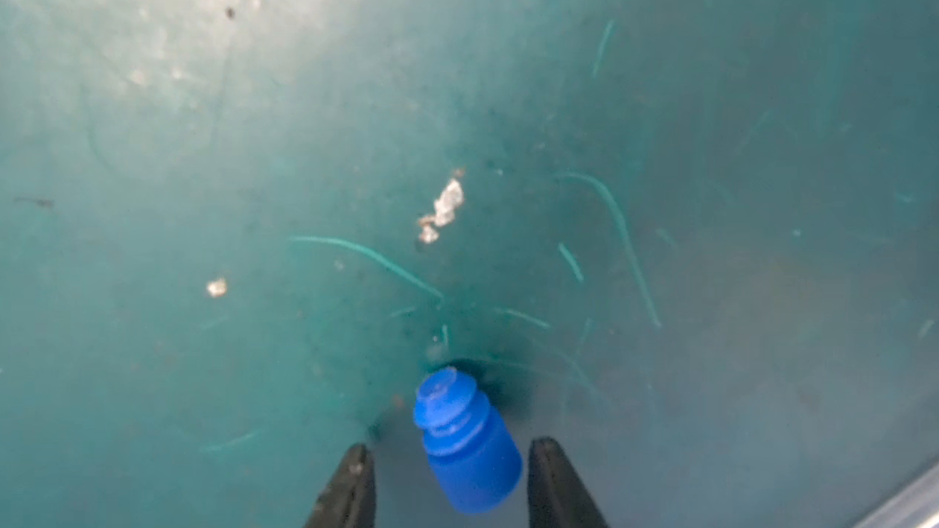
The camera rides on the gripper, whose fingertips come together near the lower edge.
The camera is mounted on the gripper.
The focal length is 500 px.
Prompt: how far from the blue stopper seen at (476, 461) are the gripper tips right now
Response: 1.2 cm

